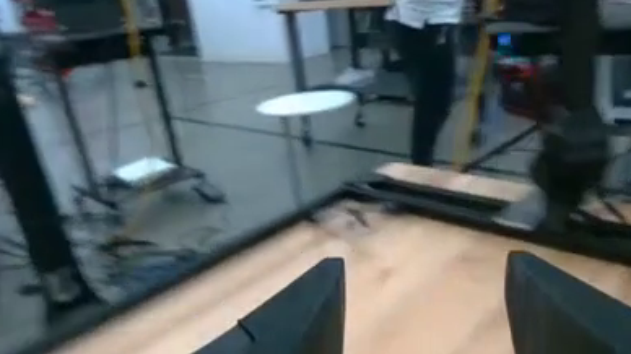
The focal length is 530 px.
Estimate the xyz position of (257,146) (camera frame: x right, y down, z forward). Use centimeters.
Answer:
(-41.0, -22.0, 400.8)

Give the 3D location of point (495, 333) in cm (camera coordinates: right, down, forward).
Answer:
(18.4, 16.1, 51.6)

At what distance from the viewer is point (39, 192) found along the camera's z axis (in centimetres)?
194.2

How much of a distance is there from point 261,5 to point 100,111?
323.5 centimetres

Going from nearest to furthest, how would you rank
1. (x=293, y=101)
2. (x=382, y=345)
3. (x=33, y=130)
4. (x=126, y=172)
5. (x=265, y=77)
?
(x=382, y=345) → (x=33, y=130) → (x=293, y=101) → (x=126, y=172) → (x=265, y=77)

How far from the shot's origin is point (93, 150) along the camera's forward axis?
3.210 meters

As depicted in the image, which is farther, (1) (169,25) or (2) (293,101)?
(1) (169,25)

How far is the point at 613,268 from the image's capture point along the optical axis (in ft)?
1.910

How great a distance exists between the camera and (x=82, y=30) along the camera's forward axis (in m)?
2.716

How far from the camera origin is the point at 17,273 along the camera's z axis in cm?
263.8

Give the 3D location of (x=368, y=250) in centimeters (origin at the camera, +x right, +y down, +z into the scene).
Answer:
(7.5, 10.2, 72.1)

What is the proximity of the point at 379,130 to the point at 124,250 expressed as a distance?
2.075 metres

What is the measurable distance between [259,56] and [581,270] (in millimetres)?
5890

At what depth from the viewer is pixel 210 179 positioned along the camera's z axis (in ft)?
11.240

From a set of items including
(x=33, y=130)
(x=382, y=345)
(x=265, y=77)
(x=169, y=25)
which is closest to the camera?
(x=382, y=345)

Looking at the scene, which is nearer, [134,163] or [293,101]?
[293,101]

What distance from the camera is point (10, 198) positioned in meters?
1.904

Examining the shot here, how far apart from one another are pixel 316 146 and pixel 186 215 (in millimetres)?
1209

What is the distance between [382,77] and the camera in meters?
3.793

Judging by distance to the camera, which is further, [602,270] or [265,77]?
[265,77]

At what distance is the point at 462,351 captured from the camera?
1.637 feet

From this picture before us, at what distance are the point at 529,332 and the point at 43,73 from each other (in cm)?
317.8

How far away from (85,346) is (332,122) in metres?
3.766
